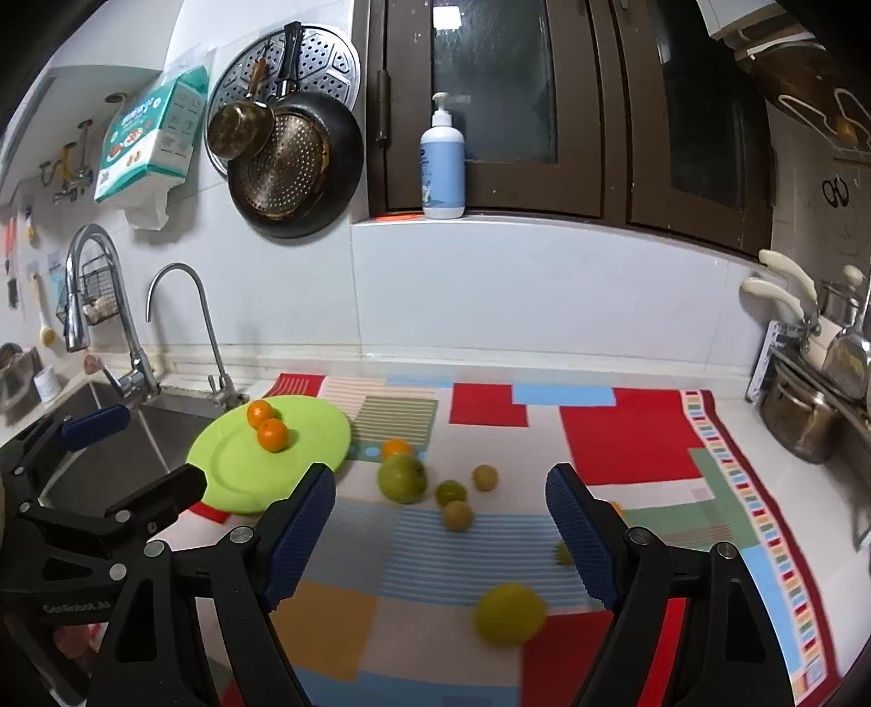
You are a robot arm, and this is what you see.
Measured across, the large green fruit seen at (400, 472) comes to 4.6 centimeters.
The distance from the camera to the large green fruit seen at (400, 472) is 30.0 centimeters.
The z-distance from the camera to the yellow-green fruit seen at (509, 614) is 17.2 centimeters.
